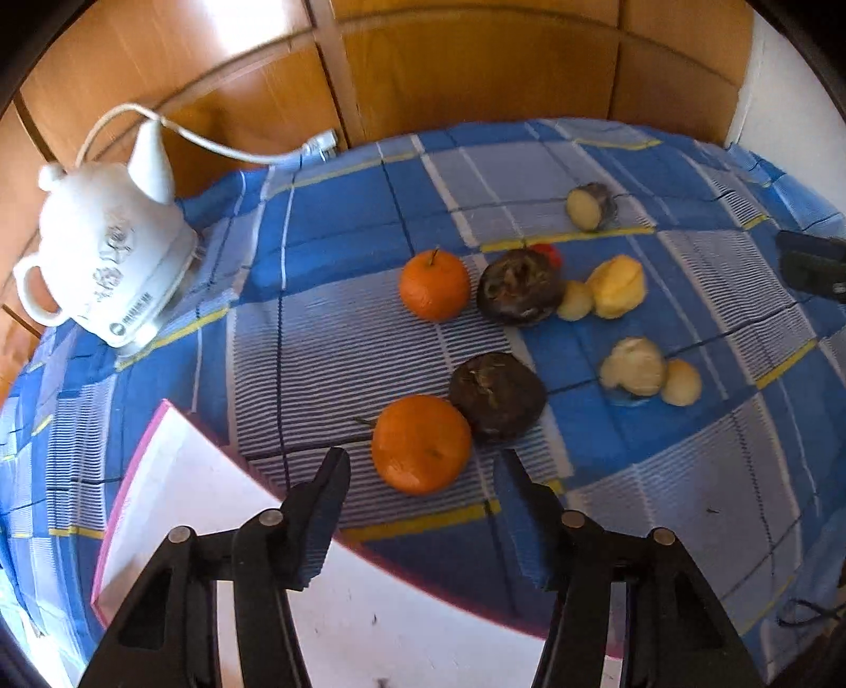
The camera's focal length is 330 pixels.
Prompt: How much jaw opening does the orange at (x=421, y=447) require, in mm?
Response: around 40 mm

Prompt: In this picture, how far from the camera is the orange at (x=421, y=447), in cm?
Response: around 12.1 cm

